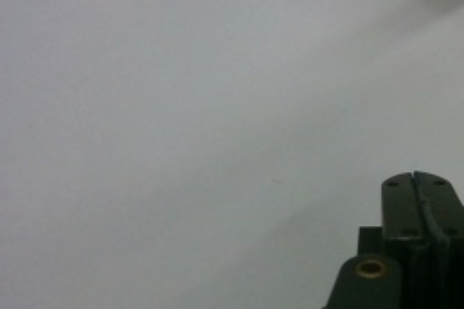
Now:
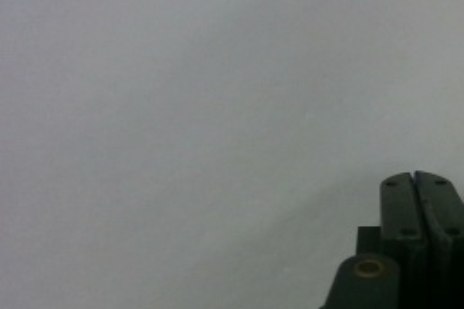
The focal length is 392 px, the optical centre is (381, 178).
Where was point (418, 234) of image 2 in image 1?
on the gripper
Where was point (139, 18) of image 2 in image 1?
[240, 247]
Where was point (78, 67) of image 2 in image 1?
[173, 292]
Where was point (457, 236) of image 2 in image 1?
on the gripper
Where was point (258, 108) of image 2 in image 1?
out of view
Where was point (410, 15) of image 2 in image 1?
out of view
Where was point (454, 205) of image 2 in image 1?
on the gripper
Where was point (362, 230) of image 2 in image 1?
on the gripper
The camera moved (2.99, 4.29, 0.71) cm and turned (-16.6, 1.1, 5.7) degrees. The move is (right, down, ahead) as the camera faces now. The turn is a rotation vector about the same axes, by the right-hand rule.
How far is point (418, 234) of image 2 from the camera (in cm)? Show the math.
Same point in image 1: it moves with the camera, so can't triangulate
Depth by eye: about 7.5 cm
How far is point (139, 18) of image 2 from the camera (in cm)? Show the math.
Same point in image 1: (240, 247)
Lens distortion: small
With the camera's turn undone = (240, 247) rotated by (16.6, -1.1, -5.7) degrees = (235, 147)
Parallax in y = 147 - 18 = 129 px
Pixels from centre = 147 - 178 = -31 px
Depth = (focal length * move down - pixels from centre * move ahead) / parallax = (392 * 4.29 - (-31) * 0.71) / 129 = (1681.68 - (-22.01)) / 129 = 1703.69 / 129 = 13.2 cm
